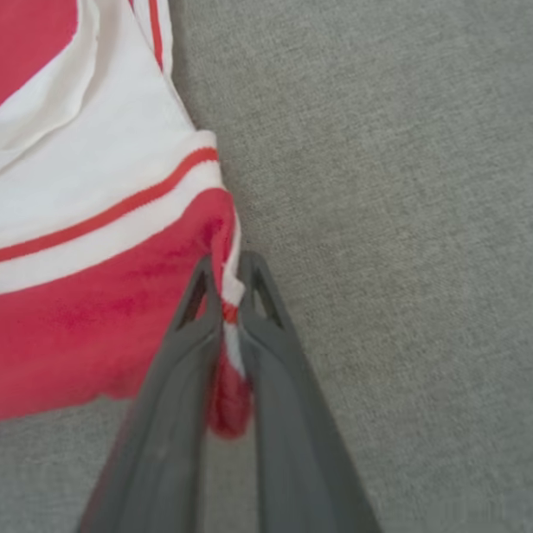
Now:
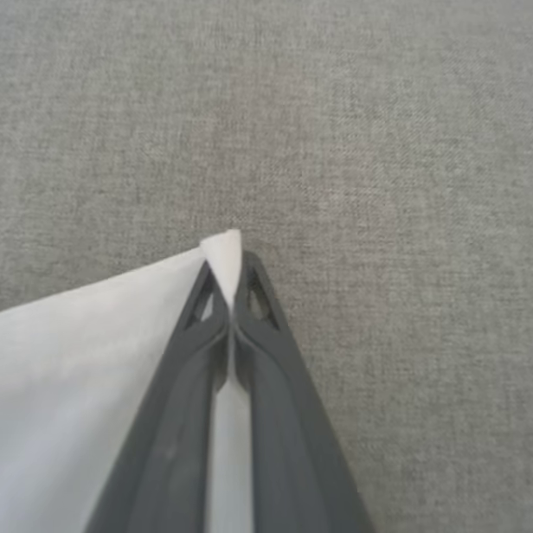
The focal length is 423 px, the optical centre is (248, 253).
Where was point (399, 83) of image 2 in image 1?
out of view
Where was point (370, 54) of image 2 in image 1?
out of view
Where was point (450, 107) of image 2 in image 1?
out of view
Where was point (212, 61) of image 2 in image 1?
out of view
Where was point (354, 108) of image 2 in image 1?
out of view
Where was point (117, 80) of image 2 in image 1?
out of view
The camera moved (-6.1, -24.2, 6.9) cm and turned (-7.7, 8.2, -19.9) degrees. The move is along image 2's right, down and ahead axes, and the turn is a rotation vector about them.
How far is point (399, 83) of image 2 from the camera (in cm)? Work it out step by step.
Same point in image 1: out of view, so can't triangulate
Estimated depth ~ 12.2 cm
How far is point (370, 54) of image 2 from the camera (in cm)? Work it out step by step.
Same point in image 1: out of view, so can't triangulate
Estimated depth ~ 12.5 cm
